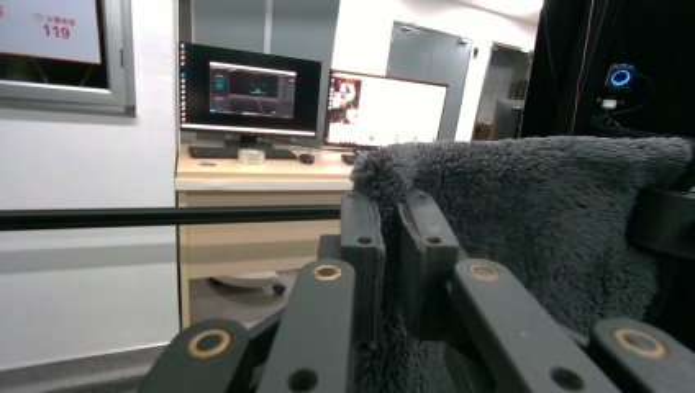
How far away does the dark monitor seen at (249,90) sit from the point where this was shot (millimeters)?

1558 millimeters.

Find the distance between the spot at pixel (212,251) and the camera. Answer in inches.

51.8 inches.

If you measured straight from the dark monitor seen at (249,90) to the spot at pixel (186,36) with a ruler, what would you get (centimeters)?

40.2 centimeters.

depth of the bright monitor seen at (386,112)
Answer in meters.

1.744 meters.

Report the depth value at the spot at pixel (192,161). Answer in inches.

51.3 inches.

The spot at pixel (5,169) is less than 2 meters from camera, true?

Yep.

